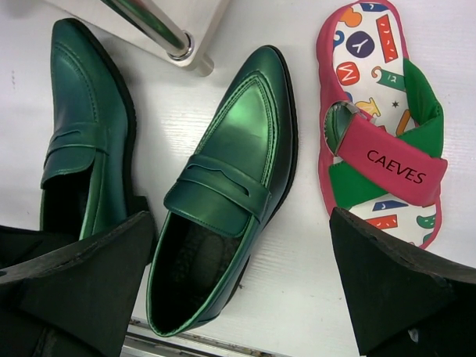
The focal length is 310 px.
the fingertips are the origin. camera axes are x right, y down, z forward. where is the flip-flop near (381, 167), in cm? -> (11.0, -2.8, 10.0)
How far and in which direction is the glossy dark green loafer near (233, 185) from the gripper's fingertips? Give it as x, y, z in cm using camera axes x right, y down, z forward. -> (-1.2, -1.2, 13.9)
